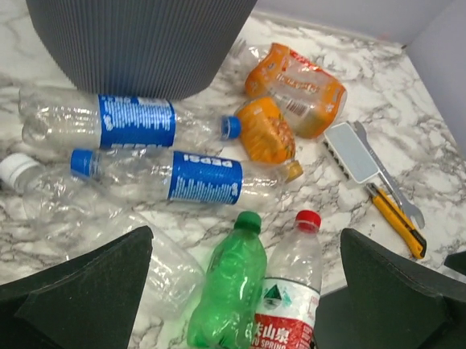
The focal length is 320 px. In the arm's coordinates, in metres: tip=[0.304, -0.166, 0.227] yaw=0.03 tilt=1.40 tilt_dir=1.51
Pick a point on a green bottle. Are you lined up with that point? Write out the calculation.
Green bottle: at (222, 326)
Where the gripper would land if it went straight down: (177, 293)
Error right in the picture ≈ 0.042 m
Error up in the picture ≈ -0.023 m
Picture right, in the arm's axes = (cos(yaw), sin(yaw)) = (cos(0.03), sin(0.03)) = (1.000, 0.030)
Picture up, in the arm's axes = (-sin(yaw), cos(yaw)) = (-0.030, 1.000)
Move = error right × picture right + error up × picture up = 0.042 × (1.000, 0.030) + (-0.023) × (-0.030, 1.000) = (0.043, -0.022) m
Goal = tip + move = (0.304, -0.166) + (0.043, -0.022) = (0.347, -0.188) m
Length of the move = √(0.043² + (-0.022)²) = 0.048 m
Lined up (within 0.02 m)? 0.048 ≥ 0.02, so no
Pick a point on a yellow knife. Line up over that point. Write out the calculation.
Yellow knife: at (403, 225)
Where the gripper would land if it went straight down: (177, 293)
Error right in the picture ≈ 0.353 m
Error up in the picture ≈ 0.143 m
Picture right, in the arm's axes = (cos(yaw), sin(yaw)) = (cos(0.03), sin(0.03)) = (1.000, 0.030)
Picture up, in the arm's axes = (-sin(yaw), cos(yaw)) = (-0.030, 1.000)
Move = error right × picture right + error up × picture up = 0.353 × (1.000, 0.030) + 0.143 × (-0.030, 1.000) = (0.349, 0.154) m
Goal = tip + move = (0.304, -0.166) + (0.349, 0.154) = (0.653, -0.012) m
Length of the move = √(0.349² + 0.154²) = 0.381 m
Lined up already (within 0.02 m)? 0.381 ≥ 0.02, so no
